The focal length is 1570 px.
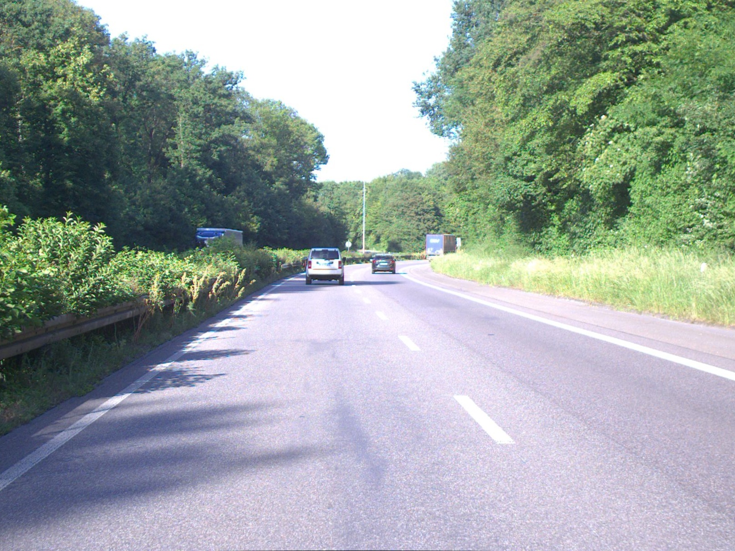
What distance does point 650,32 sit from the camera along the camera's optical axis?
6036cm

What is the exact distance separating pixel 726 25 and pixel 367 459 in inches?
1874

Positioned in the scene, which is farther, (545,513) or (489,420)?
(489,420)

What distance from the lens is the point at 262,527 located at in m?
8.68

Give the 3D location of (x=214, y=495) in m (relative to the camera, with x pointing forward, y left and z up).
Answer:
(9.94, 0.96, -1.38)

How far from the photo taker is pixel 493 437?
13035mm

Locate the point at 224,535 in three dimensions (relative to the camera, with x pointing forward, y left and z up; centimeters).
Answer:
(849, 77, -139)

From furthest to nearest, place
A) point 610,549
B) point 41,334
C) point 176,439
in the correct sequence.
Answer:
point 41,334
point 176,439
point 610,549

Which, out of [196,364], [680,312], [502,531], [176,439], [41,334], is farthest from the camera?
[680,312]

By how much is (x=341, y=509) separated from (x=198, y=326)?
70.5 ft

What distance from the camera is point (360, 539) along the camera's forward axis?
27.4 feet

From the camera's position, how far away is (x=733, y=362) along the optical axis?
2181cm

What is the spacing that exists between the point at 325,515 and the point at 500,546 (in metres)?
1.30

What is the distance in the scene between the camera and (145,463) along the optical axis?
37.2 feet

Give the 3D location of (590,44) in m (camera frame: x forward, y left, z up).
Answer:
(63.15, -8.94, 9.20)

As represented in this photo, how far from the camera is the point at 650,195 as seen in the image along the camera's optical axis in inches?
2392

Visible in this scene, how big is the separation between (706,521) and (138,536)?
3220 millimetres

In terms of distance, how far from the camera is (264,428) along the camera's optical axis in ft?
44.8

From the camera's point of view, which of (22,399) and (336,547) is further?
(22,399)

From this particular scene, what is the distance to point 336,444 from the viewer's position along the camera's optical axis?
1256cm

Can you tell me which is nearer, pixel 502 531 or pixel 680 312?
pixel 502 531

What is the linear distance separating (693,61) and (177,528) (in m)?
47.5

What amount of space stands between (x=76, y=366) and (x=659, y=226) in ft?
144
